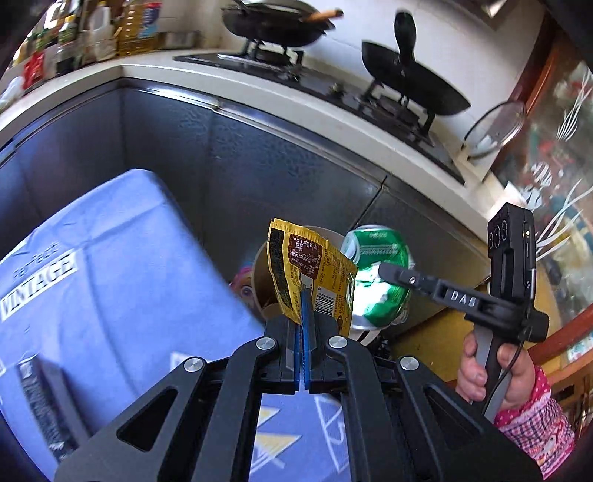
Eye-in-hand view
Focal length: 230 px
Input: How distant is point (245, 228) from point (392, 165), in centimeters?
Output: ~40.8cm
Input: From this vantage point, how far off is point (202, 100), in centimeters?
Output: ~39.8cm
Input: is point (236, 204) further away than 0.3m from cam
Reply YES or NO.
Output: YES
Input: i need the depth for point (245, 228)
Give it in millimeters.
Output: ~608mm
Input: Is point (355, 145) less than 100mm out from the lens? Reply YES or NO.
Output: NO
